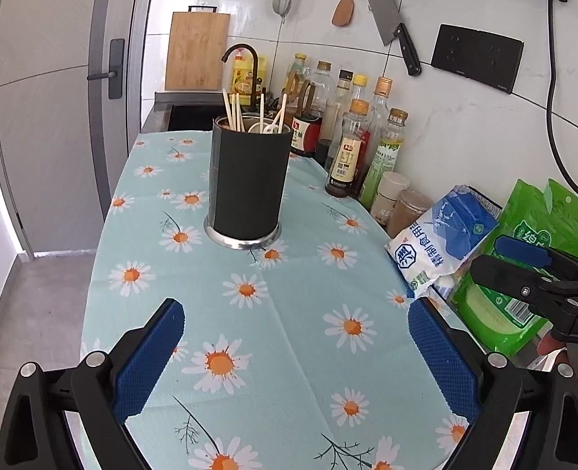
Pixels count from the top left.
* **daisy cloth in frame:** YES
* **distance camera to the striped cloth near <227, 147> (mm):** Striped cloth not found
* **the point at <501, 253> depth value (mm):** 203
